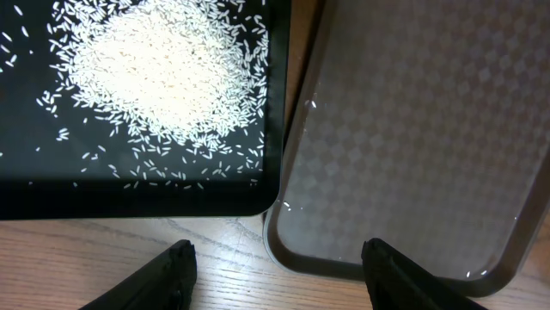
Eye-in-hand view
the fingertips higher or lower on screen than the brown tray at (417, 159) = Lower
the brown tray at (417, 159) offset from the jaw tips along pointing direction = 18cm
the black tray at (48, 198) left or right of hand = Left
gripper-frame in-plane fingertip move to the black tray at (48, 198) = 18cm to the left / 6cm down
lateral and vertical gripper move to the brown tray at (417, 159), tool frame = 14cm to the right / 5cm down
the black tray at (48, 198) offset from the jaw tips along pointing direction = 11cm
